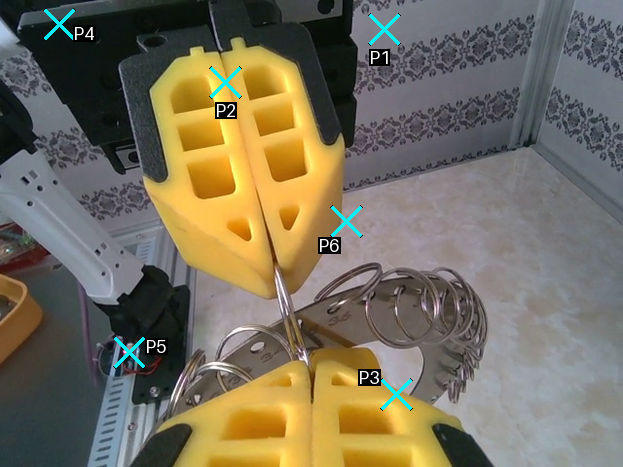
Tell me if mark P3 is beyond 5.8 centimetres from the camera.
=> yes
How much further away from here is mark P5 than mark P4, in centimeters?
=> 48.5 centimetres
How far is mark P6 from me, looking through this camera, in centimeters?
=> 72.7 centimetres
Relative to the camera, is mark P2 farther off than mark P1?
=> no
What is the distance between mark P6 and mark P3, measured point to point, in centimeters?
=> 65.9 centimetres
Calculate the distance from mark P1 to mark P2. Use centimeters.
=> 65.6 centimetres
